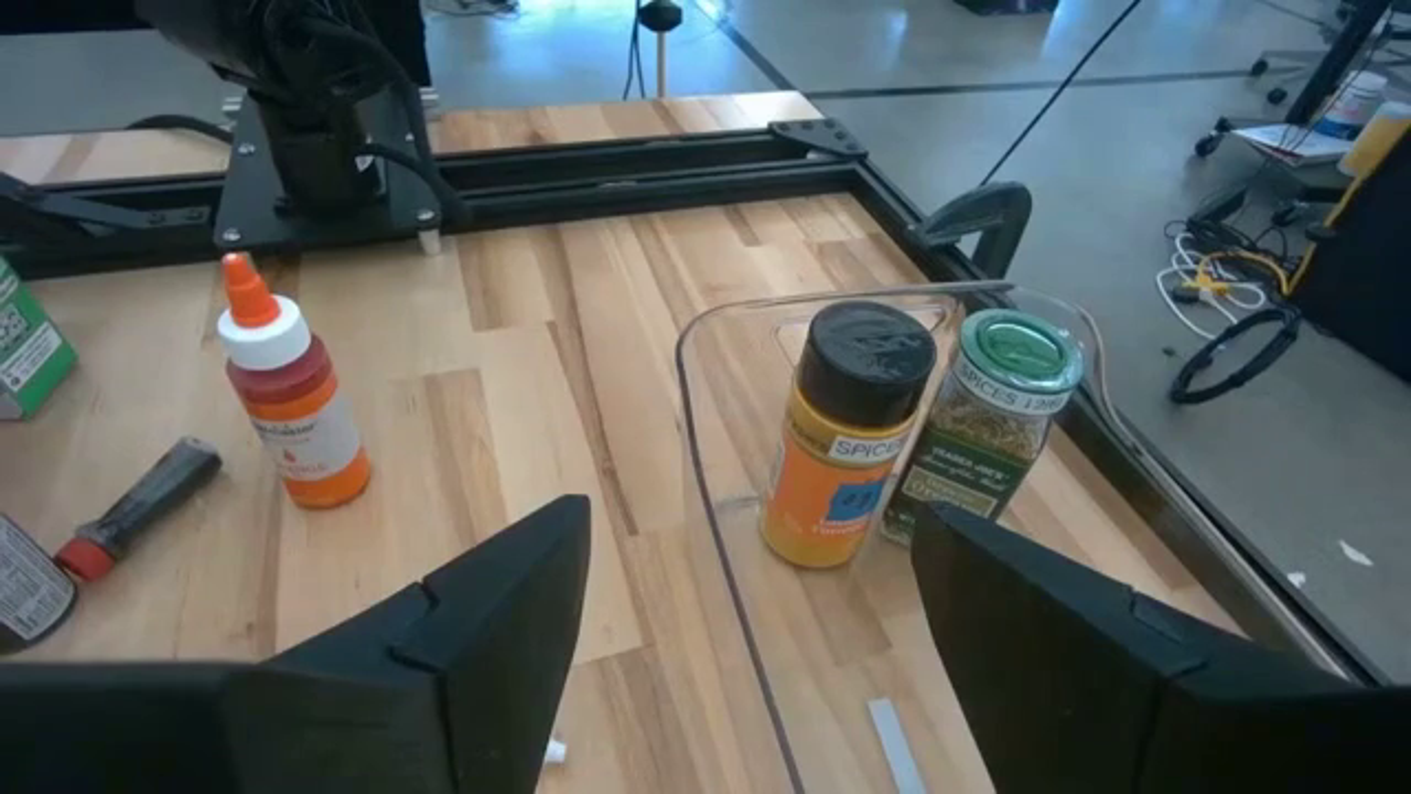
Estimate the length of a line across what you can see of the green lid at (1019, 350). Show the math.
Physical size ≈ 4.4 cm
Opposite edges: (963, 322), (1080, 380)
Size in pixels = √((1080 - 963)² + (380 - 322)²) = 131 px
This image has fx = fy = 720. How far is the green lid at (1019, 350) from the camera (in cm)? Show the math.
Depth = focal length × physical size / size in pixels = 720 × 4.4 / 131 = 24.2 cm
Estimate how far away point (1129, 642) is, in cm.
6.3
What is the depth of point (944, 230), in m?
0.47
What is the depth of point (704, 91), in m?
2.75
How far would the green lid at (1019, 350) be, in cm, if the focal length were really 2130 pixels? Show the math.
Depth = focal length × physical size / size in pixels = 2130 × 4.4 / 131 = 71.5 cm
